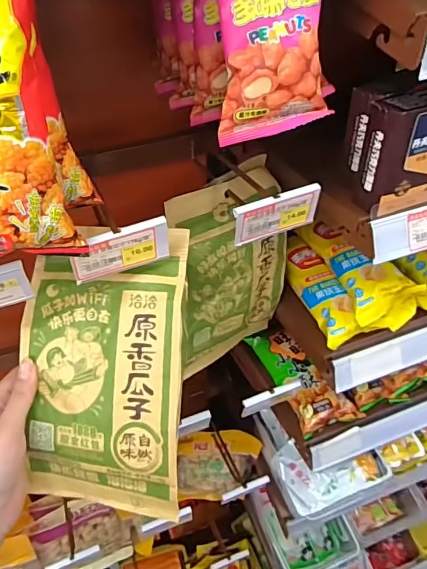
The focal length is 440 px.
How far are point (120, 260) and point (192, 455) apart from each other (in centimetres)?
67.6

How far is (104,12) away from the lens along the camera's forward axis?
50.1cm

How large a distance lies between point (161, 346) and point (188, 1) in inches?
11.60

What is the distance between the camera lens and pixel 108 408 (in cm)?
38.1

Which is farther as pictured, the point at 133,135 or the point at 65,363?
the point at 133,135

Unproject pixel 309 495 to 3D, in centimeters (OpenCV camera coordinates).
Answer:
(14.7, 33.3, 78.5)

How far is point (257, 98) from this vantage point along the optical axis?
317mm

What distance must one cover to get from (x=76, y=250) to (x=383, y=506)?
1.03 meters

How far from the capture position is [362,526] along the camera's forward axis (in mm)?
1047

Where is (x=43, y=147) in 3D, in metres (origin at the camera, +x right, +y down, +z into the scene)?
(-0.109, -0.087, 0.261)

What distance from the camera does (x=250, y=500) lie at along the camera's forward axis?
42.47 inches

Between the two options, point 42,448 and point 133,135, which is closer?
point 42,448

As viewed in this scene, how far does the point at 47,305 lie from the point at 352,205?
30.7 cm

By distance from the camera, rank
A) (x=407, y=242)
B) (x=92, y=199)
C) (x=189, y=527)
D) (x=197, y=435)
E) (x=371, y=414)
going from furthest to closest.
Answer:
(x=189, y=527) → (x=197, y=435) → (x=371, y=414) → (x=407, y=242) → (x=92, y=199)

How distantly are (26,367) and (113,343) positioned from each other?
0.278 ft

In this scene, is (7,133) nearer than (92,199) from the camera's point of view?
Yes

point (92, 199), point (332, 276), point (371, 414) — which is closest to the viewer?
point (92, 199)

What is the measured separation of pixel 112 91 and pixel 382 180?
1.219 feet

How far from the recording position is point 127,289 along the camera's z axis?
38.7 cm

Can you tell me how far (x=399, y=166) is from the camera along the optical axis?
1.321 ft

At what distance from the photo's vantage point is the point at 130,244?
35.6 centimetres

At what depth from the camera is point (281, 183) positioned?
0.53 meters

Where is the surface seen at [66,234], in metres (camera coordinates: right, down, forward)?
(-0.101, -0.035, 0.290)
